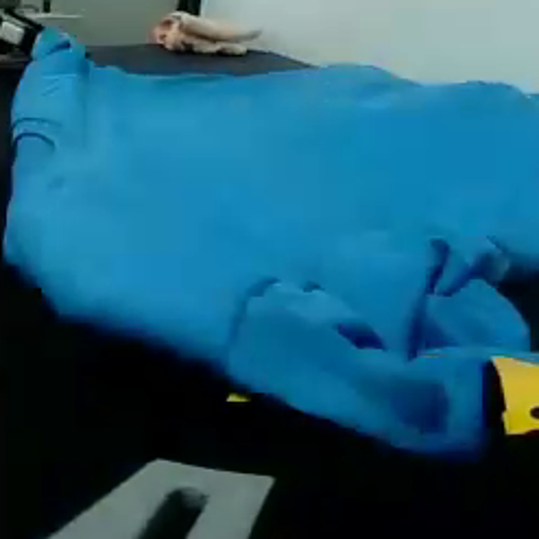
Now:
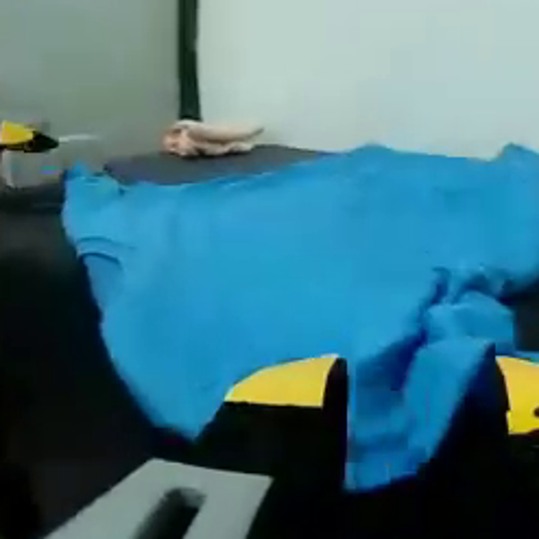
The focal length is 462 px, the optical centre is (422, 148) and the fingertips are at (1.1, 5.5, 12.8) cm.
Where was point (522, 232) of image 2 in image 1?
[532, 201]
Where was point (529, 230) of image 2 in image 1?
out of view
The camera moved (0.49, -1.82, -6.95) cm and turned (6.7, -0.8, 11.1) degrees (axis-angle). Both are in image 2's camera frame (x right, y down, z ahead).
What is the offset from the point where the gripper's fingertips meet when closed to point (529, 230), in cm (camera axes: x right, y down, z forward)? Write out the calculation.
Match in image 1: out of view, so can't triangulate
Depth ~ 38.1 cm
Right of the camera ~ 9.0 cm
Down from the camera ~ 7.0 cm
Offset = (right, down, depth) - fingertips = (9.0, 7.0, 38.1) - (1.1, 5.5, 12.8) = (7.9, 1.5, 25.3) cm
Between the fingers? no
